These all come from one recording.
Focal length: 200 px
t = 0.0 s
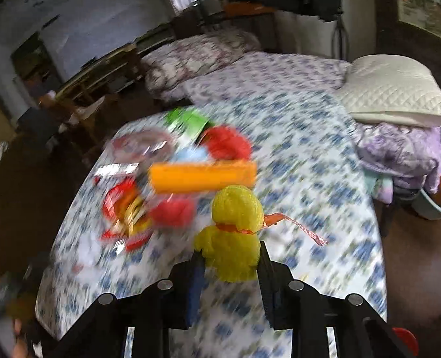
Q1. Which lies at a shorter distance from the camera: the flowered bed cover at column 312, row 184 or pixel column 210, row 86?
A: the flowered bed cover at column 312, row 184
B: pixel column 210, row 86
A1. A: the flowered bed cover at column 312, row 184

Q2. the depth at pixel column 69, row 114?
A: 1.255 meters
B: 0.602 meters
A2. A: 1.255 meters

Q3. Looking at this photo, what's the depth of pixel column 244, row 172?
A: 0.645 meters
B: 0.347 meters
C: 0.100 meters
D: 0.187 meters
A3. D: 0.187 meters

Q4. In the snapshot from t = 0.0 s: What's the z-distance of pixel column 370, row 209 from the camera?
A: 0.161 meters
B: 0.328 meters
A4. A: 0.161 meters

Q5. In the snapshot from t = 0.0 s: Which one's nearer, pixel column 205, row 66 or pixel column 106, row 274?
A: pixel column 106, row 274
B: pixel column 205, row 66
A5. A: pixel column 106, row 274

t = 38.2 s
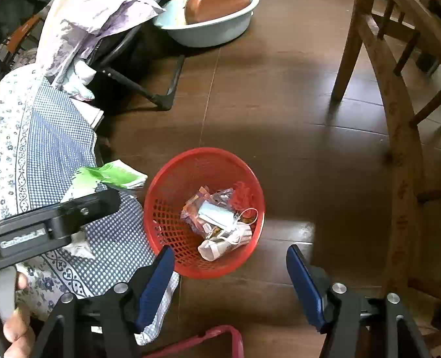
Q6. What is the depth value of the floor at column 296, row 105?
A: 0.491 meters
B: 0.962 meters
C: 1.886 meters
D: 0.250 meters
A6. A: 0.491 meters

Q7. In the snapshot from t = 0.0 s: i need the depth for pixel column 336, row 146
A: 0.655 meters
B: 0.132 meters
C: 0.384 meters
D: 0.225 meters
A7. D: 0.225 meters

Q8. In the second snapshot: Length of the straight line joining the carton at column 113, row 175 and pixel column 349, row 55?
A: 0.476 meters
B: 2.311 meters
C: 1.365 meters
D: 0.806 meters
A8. A: 0.476 meters

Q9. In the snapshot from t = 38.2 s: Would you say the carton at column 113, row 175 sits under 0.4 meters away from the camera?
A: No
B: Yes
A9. B: Yes

